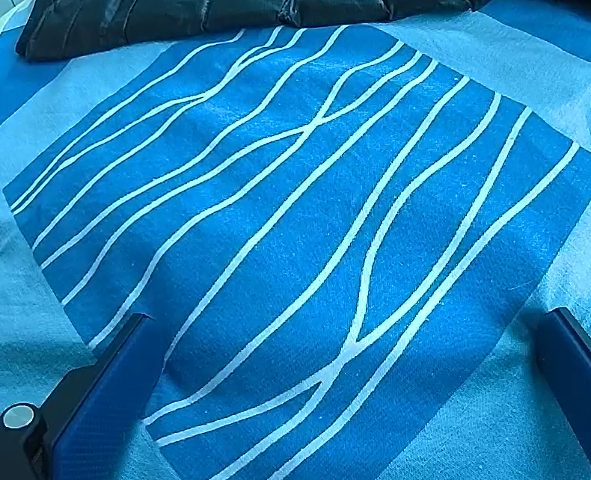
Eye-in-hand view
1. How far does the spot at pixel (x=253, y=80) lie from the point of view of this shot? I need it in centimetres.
16.3 centimetres
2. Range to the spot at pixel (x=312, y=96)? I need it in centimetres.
15.2 centimetres
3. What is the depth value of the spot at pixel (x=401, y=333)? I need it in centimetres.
10.5 centimetres
